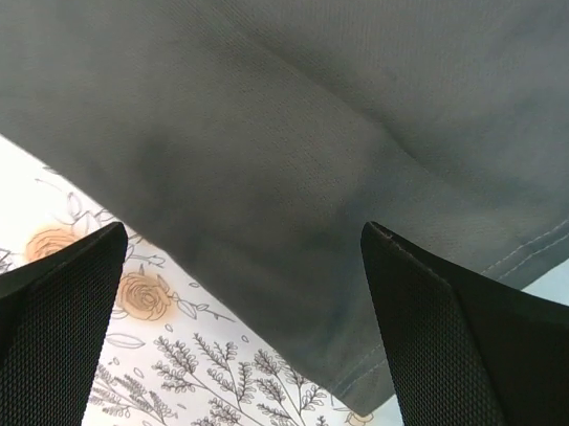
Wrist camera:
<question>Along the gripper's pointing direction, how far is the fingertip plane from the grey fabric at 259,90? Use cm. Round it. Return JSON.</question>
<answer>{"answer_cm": 4}</answer>
